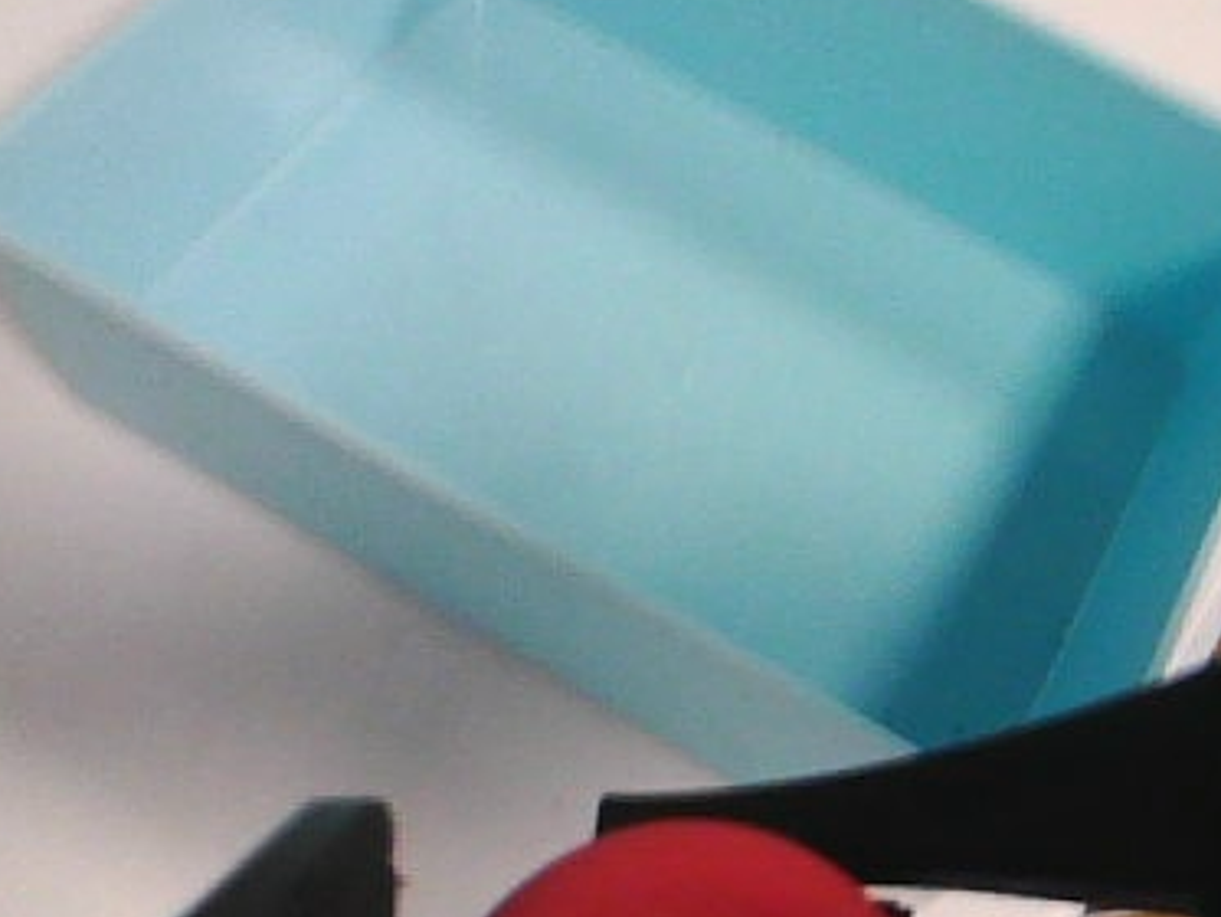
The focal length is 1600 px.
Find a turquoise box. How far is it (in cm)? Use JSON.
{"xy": [689, 289], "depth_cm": 52.2}
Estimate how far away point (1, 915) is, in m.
0.398
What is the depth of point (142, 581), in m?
0.443
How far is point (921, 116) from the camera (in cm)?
53.7
